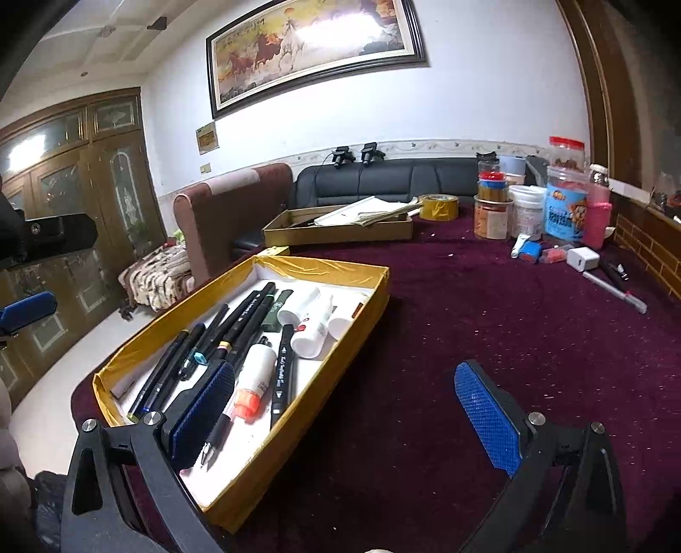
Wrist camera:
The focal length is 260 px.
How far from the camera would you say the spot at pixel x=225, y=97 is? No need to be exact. 179 cm
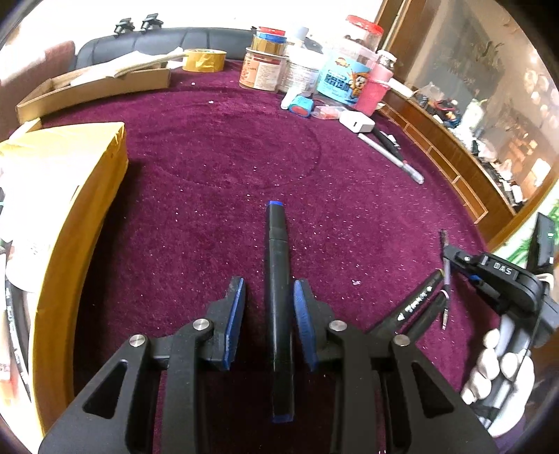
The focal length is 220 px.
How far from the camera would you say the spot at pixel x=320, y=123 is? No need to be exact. 33 cm
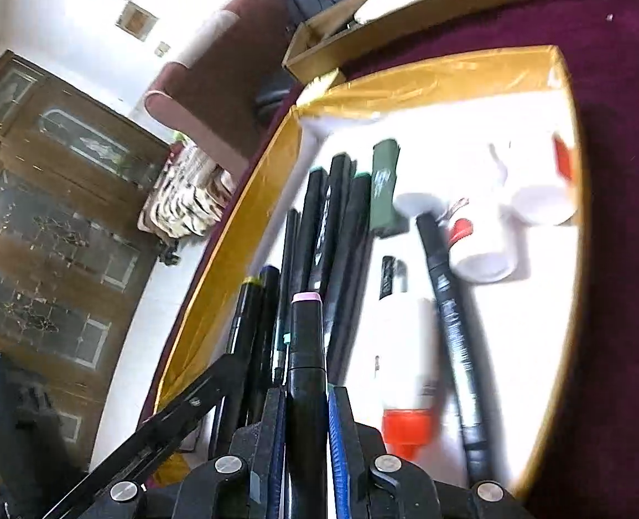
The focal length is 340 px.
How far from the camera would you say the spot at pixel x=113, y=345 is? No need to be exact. 260 cm
